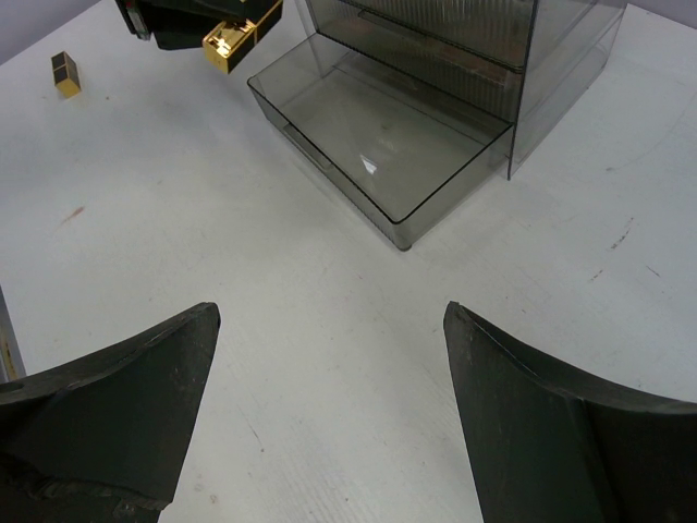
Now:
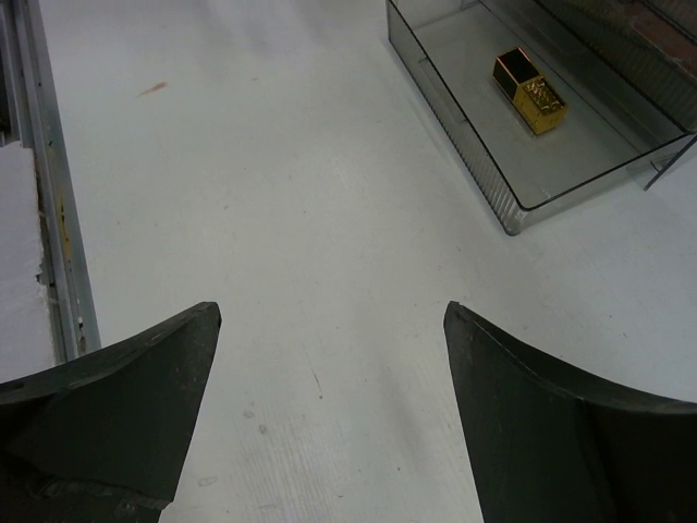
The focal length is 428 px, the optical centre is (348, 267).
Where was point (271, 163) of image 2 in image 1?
[184, 250]
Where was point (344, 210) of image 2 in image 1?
[254, 272]
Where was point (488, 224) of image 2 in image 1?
[382, 248]
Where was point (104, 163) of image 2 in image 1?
[36, 292]
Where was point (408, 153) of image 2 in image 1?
[301, 206]
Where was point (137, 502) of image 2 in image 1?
on the gripper
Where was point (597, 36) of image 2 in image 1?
[418, 68]
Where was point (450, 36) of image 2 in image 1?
[317, 101]
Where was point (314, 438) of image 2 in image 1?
[263, 493]
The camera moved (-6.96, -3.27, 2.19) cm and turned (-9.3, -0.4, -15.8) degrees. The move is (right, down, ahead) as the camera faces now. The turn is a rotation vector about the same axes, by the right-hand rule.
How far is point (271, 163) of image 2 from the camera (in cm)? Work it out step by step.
Match in image 1: (184, 250)
Lens distortion: small
Without the rotation = (184, 250) rotated by (9.3, 0.4, 15.8) degrees = (204, 135)
Shift in x = 204 − 271 = -67 px
Pixels from centre = 204 − 348 = -144 px
Depth = (focal length × move right − pixels from centre × move ahead) ÷ shift = (428 × (-6.96) − (-144) × 2.19) ÷ (-67) = (-2978.88 − (-315.36)) ÷ (-67) = -2663.52 ÷ (-67) = 39.8 cm
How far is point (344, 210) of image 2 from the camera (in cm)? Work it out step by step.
Match in image 1: (254, 272)
Lens distortion: small
Without the rotation = (254, 272) rotated by (9.3, 0.4, 15.8) degrees = (267, 177)
Shift in x = 267 − 344 = -77 px
Pixels from centre = 267 − 348 = -81 px
Depth = (focal length × move right − pixels from centre × move ahead) ÷ shift = (428 × (-6.96) − (-81) × 2.19) ÷ (-77) = (-2978.88 − (-177.39)) ÷ (-77) = -2801.49 ÷ (-77) = 36.4 cm
